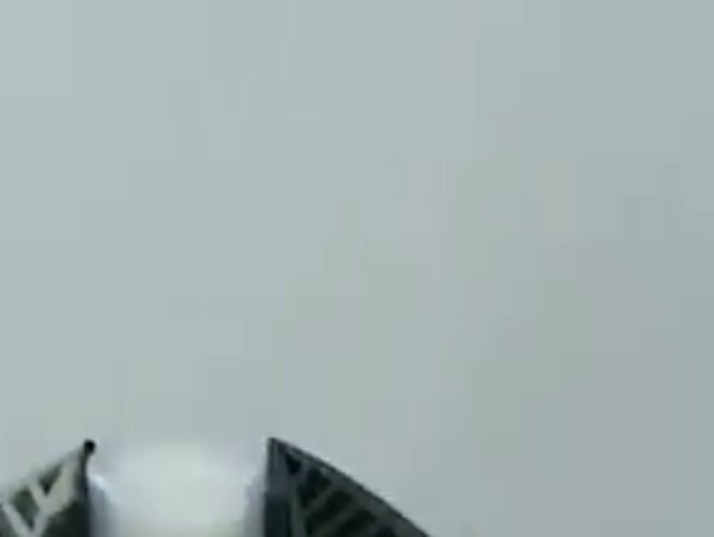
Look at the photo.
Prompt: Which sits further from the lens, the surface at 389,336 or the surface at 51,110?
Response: The surface at 389,336.

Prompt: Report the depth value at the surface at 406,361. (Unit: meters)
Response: About 0.658m.

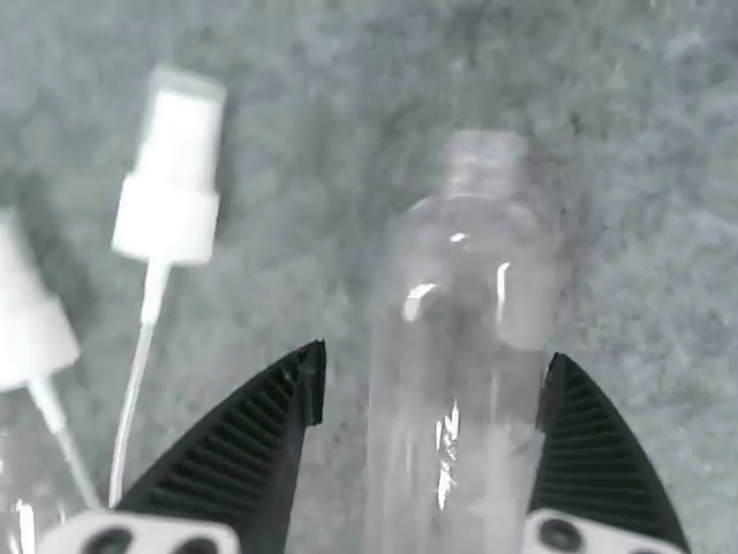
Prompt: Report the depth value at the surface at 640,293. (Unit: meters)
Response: About 0.145m.

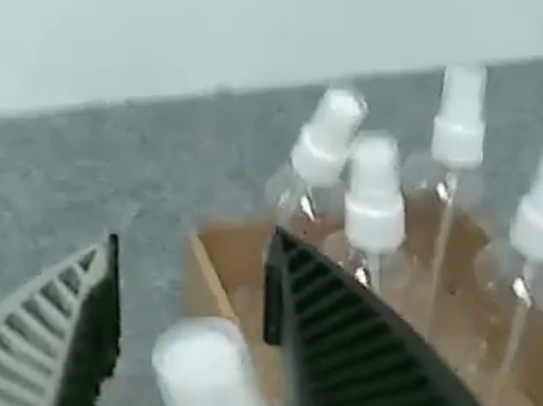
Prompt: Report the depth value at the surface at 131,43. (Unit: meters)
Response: About 0.517m.

